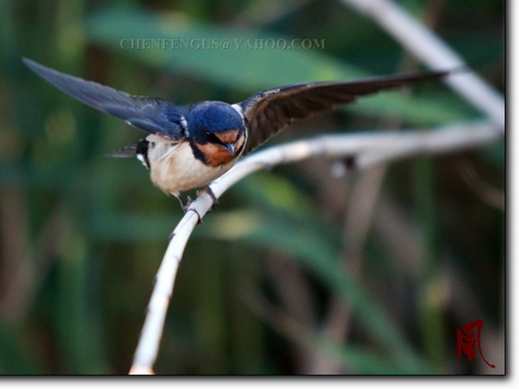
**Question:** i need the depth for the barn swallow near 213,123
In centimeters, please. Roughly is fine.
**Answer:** Depth: 73 centimeters.

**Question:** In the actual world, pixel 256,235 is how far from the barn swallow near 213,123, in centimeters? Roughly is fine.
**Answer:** About 27 centimeters apart.

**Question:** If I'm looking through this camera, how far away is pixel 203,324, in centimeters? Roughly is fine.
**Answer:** Roughly 107 centimeters from the viewpoint.

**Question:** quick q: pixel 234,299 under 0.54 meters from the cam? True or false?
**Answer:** false

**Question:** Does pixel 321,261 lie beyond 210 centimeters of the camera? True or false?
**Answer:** false

